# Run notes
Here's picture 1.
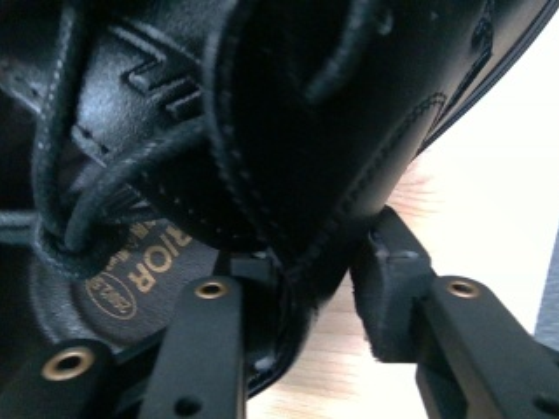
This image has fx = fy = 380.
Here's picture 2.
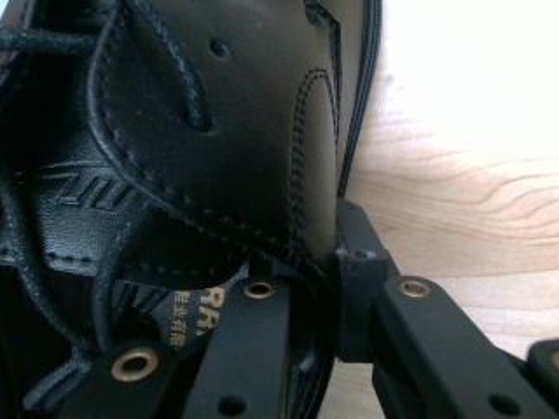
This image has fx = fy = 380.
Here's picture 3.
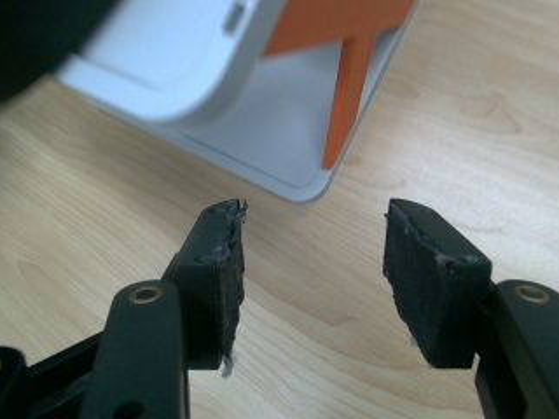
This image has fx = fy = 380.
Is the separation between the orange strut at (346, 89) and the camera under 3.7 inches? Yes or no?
No.
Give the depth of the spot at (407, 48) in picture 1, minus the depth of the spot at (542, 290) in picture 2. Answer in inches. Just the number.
-3.2
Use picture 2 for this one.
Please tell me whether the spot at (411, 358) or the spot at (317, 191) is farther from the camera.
spot at (317, 191)
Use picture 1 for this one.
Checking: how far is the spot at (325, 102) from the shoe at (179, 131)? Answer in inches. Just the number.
1.0
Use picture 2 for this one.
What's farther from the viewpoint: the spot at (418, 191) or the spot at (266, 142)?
spot at (418, 191)
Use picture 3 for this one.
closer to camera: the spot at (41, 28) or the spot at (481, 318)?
spot at (481, 318)
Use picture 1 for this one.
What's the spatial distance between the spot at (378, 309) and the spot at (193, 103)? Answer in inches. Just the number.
2.1
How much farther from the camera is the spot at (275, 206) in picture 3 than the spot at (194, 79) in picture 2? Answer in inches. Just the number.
8.2
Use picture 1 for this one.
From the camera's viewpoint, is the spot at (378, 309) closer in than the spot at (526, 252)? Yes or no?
Yes.
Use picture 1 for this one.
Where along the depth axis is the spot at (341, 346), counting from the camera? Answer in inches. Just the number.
6.3
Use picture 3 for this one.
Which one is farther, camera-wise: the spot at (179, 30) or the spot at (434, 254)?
spot at (179, 30)
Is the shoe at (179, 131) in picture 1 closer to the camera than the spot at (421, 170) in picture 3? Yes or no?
Yes.
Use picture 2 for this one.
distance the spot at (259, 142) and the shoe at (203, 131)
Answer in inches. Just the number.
0.5
